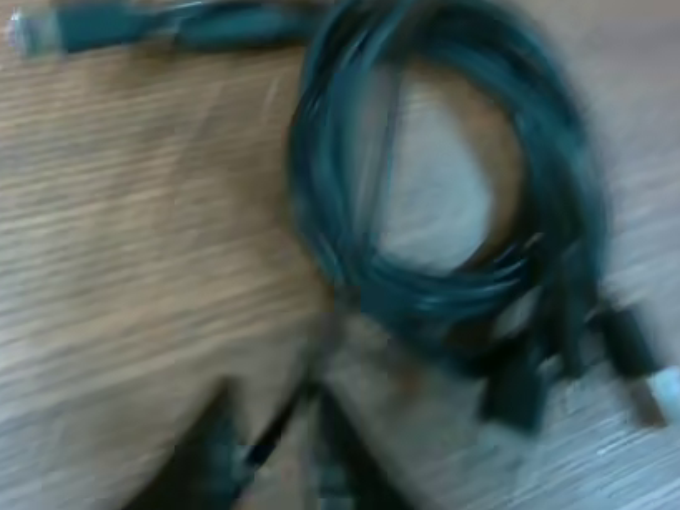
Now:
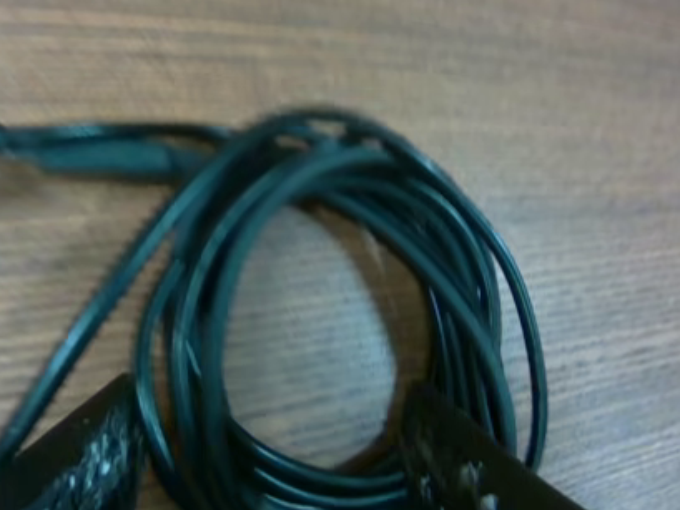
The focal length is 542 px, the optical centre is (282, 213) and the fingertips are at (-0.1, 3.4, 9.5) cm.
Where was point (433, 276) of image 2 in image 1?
[519, 101]
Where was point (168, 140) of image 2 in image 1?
[279, 7]
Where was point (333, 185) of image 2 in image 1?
[427, 27]
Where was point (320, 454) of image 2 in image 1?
[438, 261]
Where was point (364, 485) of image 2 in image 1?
[480, 279]
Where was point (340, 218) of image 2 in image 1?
[432, 64]
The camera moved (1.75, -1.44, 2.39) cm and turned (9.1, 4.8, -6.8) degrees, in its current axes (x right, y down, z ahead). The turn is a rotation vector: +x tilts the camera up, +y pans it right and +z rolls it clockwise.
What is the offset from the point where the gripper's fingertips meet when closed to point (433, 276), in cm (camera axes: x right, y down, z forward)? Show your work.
Same point in image 1: (519, 101)
Lens distortion: small
With the camera's turn undone = (519, 101) rotated by (-9.1, -4.8, 6.8) degrees = (469, 215)
Parallax in y = 215 − 276 = -61 px
Pixels from centre = 215 − 213 = 2 px
Depth = (focal length × move down − pixels from centre × move ahead) / parallax = (542 × (-1.44) − 2 × 2.39) / (-61) = (-780.48 − 4.78) / (-61) = -785.26 / (-61) = 12.9 cm
Right of the camera = (x − centre x) × depth / focal length = (433 − 282) × 12.9 / 542 = 3.6 cm
Down from the camera = (y − centre y) × depth / focal length = (276 − 213) × 12.9 / 542 = 1.5 cm
From the fingertips = (right, down, depth) − fingertips = (3.6, 1.5, 12.9) − (-0.1, 3.4, 9.5) = (3.7, -1.9, 3.4) cm
If I closed now, would that point be between the fingertips? no
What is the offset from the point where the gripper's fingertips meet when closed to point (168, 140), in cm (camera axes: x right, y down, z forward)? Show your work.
Same point in image 1: (279, 7)
Lens distortion: small
With the camera's turn undone = (279, 7) rotated by (-9.1, -4.8, 6.8) degrees = (253, 99)
Parallax in x = 253 − 168 = 85 px
Pixels from centre = 253 − 282 = -29 px
Depth = (focal length × move right − pixels from centre × move ahead) / parallax = (542 × 1.75 − (-29) × 2.39) / 85 = (948.5 − (-69.31)) / 85 = 1017.81 / 85 = 12.0 cm
Right of the camera = (x − centre x) × depth / focal length = (168 − 282) × 12.0 / 542 = -2.5 cm
Down from the camera = (y − centre y) × depth / focal length = (140 − 213) × 12.0 / 542 = -1.6 cm
From the fingertips = (right, down, depth) − fingertips = (-2.5, -1.6, 12.0) − (-0.1, 3.4, 9.5) = (-2.4, -5.0, 2.5) cm
If I closed now, would that point be between the fingertips? no
